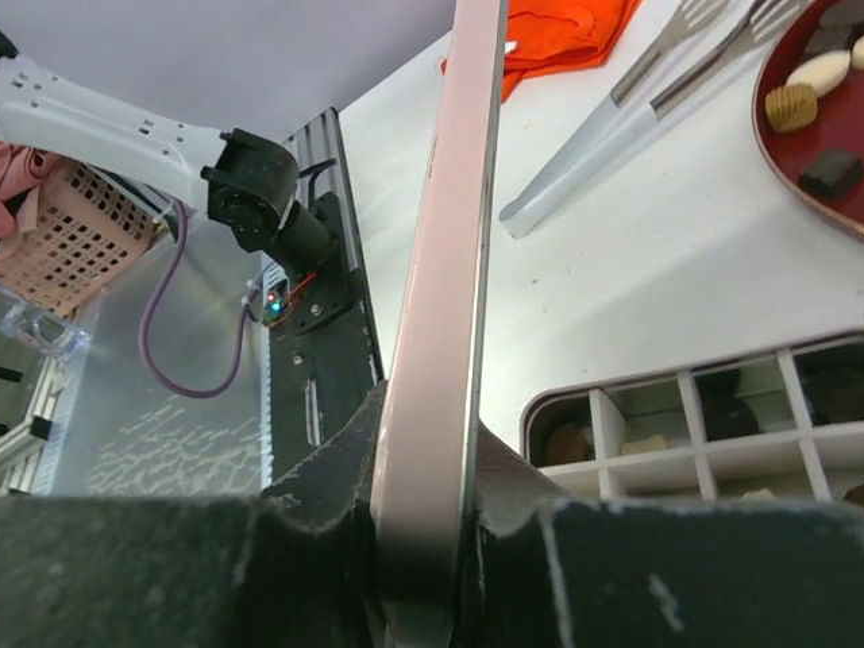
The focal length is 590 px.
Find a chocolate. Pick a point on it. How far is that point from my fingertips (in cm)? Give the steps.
Where the fingertips would meet: pixel (416, 391), depth ≈ 15.0 cm
Chocolate: pixel (832, 174), depth ≈ 34.3 cm
Forward = object depth - fingertip depth = 34.3 - 15.0 = 19.3 cm
Right of the fingertips ≈ 24.5 cm
Down from the fingertips ≈ -10.7 cm
Straight-line distance = √(forward² + right² + down²) = √(19.3² + 24.5² + (-10.7)²) = 33.0 cm
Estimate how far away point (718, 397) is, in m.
0.311
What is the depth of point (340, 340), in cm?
53.6
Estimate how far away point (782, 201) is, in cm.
37.3
